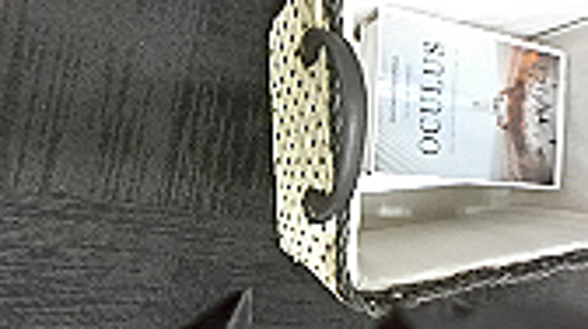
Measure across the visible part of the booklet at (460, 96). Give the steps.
Actual span ≈ 16.8 cm
Opposite edges: (453, 177), (467, 27)
Span in the image = √((467 - 453)² + (177 - 27)²) = 151 px
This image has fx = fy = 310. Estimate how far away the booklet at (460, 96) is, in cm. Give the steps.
Depth = focal length · actual span / span in the image = 310 · 16.8 / 151 = 34.5 cm
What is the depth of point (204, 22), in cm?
35.8
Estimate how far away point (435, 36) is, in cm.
33.4
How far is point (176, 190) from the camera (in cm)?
35.2
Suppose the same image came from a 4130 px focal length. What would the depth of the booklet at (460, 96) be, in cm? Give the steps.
Depth = focal length · actual span / span in the image = 4130 · 16.8 / 151 = 459.5 cm
